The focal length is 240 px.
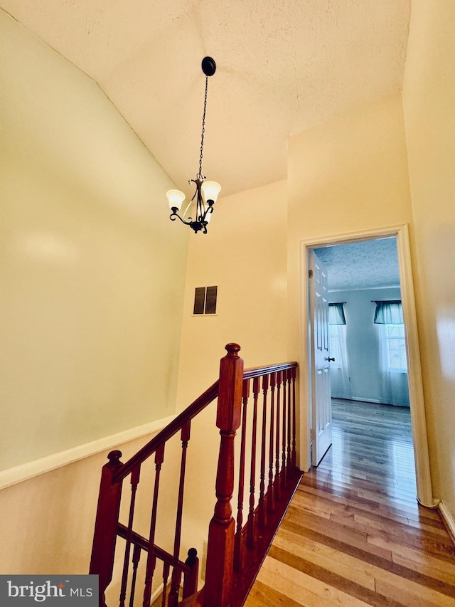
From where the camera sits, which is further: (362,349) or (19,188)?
(362,349)

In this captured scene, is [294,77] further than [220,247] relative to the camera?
No

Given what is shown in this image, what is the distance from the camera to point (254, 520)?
4.75ft

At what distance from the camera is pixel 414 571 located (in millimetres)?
1194

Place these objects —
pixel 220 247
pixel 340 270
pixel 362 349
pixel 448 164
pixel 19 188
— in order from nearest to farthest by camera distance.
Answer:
pixel 448 164
pixel 19 188
pixel 220 247
pixel 340 270
pixel 362 349

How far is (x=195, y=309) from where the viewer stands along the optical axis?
3648mm

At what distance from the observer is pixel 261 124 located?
2754 mm

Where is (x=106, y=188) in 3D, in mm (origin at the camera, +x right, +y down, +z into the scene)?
(-1356, -1288, 2701)

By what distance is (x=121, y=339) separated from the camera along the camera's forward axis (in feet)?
9.22

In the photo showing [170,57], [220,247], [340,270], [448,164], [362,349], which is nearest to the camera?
[448,164]

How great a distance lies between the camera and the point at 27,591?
5.10 ft

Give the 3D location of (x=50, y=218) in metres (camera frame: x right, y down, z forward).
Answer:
(-1.61, -0.77, 2.18)

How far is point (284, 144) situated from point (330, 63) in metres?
0.79

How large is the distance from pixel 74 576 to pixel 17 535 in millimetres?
547

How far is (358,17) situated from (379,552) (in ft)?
12.2

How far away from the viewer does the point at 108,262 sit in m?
2.69

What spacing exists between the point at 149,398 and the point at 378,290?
5.73 metres

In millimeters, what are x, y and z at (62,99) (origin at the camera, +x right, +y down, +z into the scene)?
(-1576, -1954, 2299)

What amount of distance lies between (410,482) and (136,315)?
3159 mm

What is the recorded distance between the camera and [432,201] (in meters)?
1.57

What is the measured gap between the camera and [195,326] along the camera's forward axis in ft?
11.8

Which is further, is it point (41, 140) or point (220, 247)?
point (220, 247)

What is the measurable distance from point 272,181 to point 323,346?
2323mm
